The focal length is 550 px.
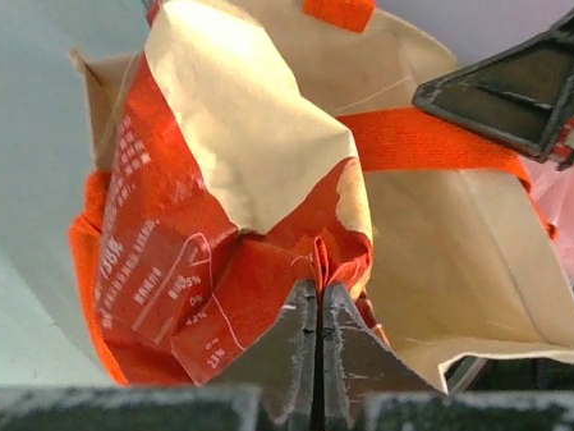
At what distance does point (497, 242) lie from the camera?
0.305 m

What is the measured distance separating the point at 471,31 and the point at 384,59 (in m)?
0.458

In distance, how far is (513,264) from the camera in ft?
0.980

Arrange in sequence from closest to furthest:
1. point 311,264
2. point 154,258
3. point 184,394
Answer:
point 184,394
point 311,264
point 154,258

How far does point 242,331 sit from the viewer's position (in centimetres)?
16.8

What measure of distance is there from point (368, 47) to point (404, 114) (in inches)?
1.92

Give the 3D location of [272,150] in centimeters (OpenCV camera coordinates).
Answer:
(-0.4, -2.2, 18.5)

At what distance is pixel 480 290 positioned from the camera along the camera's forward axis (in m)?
0.313

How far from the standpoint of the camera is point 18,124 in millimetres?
487

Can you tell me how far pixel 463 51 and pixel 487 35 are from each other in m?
0.043

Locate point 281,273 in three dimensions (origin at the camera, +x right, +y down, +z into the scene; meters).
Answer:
(-0.001, 0.016, 0.157)

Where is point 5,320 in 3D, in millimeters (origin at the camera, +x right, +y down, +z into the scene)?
(-203, 76, 411)

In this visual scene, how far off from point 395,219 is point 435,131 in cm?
6.9

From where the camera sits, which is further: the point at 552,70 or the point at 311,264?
the point at 552,70

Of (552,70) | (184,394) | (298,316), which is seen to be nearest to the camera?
(184,394)

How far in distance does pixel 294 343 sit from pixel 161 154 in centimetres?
10.8

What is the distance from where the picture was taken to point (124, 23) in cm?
58.7

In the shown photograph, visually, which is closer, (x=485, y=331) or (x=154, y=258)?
(x=154, y=258)

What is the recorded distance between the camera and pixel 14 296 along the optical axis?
42.1 cm

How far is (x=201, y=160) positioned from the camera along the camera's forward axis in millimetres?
189

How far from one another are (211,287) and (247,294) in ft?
0.064

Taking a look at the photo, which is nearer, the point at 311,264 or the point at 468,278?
the point at 311,264

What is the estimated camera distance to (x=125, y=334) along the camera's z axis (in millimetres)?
208
